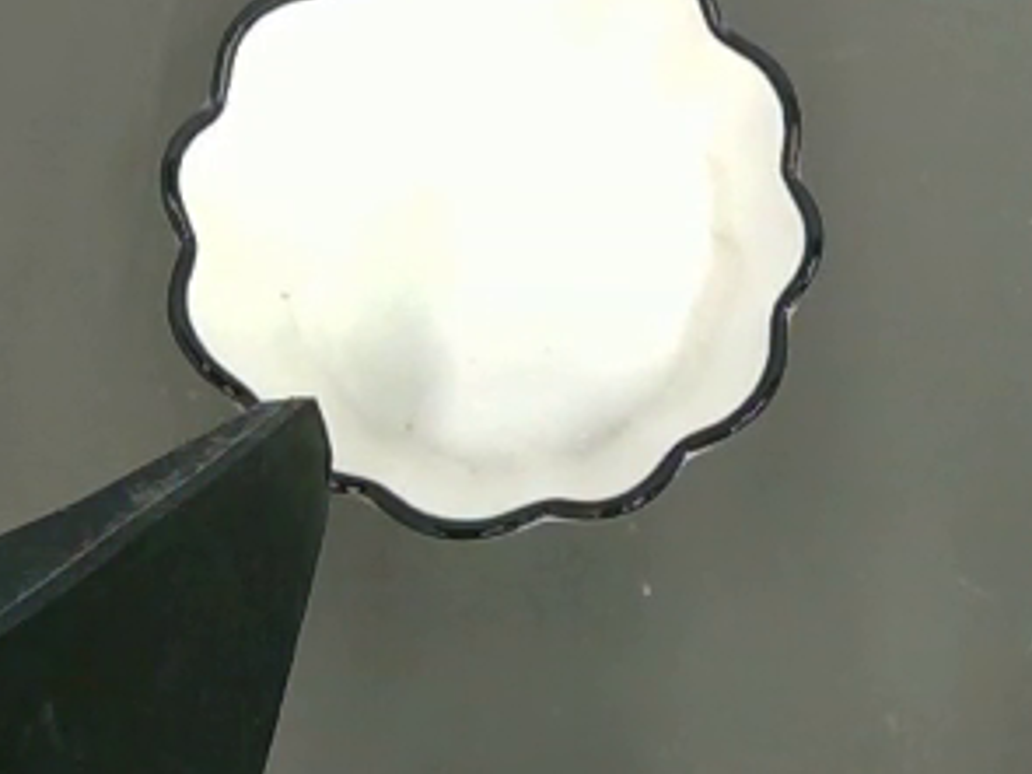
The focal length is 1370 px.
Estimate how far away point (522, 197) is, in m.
0.327
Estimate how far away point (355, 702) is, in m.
0.311
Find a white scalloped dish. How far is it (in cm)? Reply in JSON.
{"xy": [491, 257], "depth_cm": 32.3}
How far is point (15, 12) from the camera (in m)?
0.343
